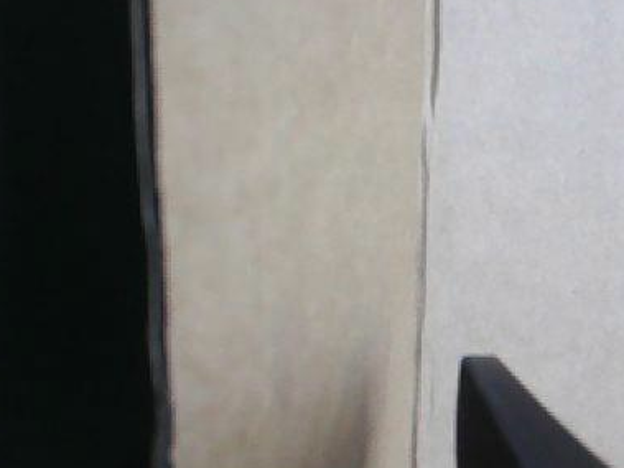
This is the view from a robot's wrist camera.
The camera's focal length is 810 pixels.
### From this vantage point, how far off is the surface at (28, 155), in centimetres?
12.5cm

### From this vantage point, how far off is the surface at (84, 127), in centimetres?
12.7cm

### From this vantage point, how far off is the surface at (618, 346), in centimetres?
18.8cm

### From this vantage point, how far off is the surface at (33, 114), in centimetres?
12.4cm

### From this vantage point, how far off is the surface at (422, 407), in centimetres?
16.7cm

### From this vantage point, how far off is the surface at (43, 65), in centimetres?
12.2cm

